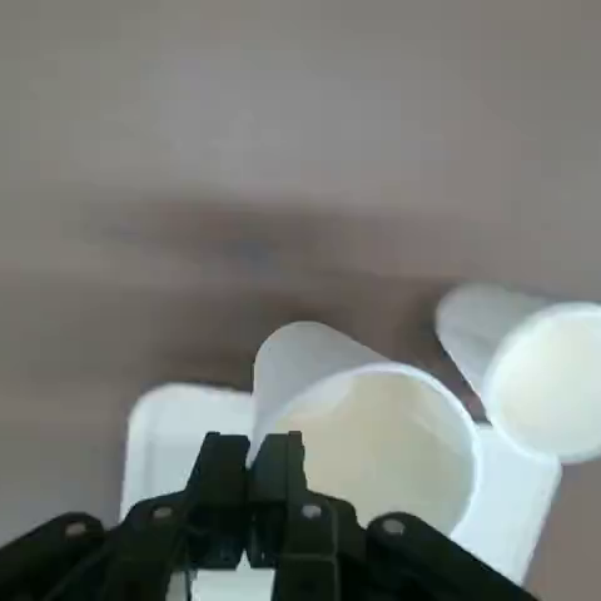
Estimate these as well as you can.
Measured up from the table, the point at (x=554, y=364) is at 5.3 centimeters.
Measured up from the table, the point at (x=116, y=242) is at 0.0 centimeters.
